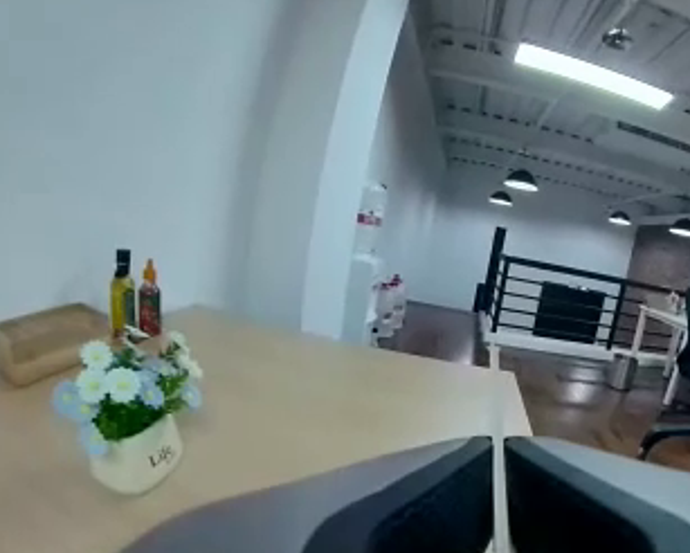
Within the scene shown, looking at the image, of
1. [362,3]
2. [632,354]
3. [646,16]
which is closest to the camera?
[362,3]

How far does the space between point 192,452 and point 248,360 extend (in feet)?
1.050

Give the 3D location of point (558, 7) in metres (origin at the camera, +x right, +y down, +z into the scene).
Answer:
(1.288, -1.906, 1.621)

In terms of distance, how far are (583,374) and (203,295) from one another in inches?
114.24

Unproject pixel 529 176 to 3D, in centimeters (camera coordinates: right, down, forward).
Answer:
(198.5, -114.9, 329.1)

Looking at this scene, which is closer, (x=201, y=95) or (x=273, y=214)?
(x=201, y=95)

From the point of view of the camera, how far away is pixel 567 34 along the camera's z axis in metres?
1.822

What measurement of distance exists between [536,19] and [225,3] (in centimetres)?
225.6

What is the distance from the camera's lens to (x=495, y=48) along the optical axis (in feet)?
7.842

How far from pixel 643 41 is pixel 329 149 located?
7.854ft

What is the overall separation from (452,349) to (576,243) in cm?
214.0

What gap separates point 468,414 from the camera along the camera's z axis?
624 millimetres

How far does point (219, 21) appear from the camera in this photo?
0.855 meters

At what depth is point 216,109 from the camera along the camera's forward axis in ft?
3.225

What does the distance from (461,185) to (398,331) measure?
6.272 feet

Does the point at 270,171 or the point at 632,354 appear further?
the point at 632,354

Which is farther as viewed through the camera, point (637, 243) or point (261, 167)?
point (637, 243)

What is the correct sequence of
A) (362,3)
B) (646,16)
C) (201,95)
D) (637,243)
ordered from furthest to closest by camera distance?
(637,243) → (646,16) → (362,3) → (201,95)

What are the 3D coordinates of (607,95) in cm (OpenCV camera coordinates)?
(217.1, -166.0, 212.2)

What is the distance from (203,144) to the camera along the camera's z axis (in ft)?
3.226

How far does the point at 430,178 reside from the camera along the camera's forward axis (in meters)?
3.863

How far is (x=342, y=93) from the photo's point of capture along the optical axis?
3.895 feet

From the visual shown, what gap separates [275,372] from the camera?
2.461ft
